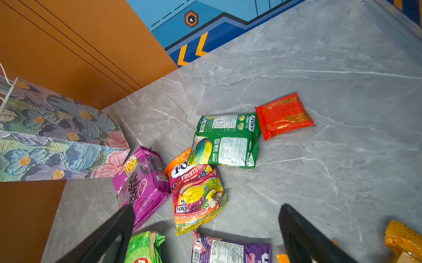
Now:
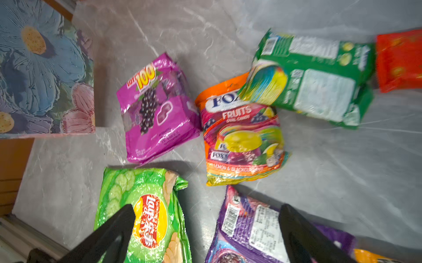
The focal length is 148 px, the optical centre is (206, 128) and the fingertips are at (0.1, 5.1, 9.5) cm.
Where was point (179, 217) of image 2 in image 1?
out of view
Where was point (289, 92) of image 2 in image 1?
[214, 154]
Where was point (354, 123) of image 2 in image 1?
[252, 165]
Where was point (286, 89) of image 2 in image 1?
[212, 152]
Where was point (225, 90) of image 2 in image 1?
[183, 159]
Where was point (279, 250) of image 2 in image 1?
out of view
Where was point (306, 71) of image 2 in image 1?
[221, 138]
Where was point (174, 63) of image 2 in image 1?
[148, 150]
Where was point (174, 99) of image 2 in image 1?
[148, 176]
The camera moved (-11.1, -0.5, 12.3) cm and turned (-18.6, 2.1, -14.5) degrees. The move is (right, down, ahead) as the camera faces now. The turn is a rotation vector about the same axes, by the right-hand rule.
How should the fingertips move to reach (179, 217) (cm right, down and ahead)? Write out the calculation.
Match in image 1: out of view, so can't triangulate
Depth by eye ≈ 23.4 cm
Right of the camera ≈ -4.3 cm
Down from the camera ≈ 13.2 cm
From the fingertips = (right, down, depth) − fingertips = (-4.3, 13.2, 23.4) − (0.1, 5.1, 9.5) = (-4.4, 8.1, 13.9) cm
Would the fingertips close on that exact spot? no
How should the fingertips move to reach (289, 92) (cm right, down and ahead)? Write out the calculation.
Match in image 1: (214, 154)
Lens distortion: small
Corrected for the turn = (214, 154) rotated by (18.6, -2.1, 14.5) degrees = (208, 107)
Disparity in x = 208 − 289 = -81 px
Pixels from centre = 208 − 206 = 2 px
Depth = (focal length × move right − pixels from centre × move ahead) ÷ disparity = (148 × (-11.1) − 2 × 12.3) ÷ (-81) = (-1642.8 − 24.6) ÷ (-81) = -1667.4 ÷ (-81) = 20.6 cm
Right of the camera ≈ 11.7 cm
Down from the camera ≈ -4.7 cm
From the fingertips = (right, down, depth) − fingertips = (11.7, -4.7, 20.6) − (0.1, 5.1, 9.5) = (11.6, -9.8, 11.1) cm
Would the fingertips close on that exact spot? no
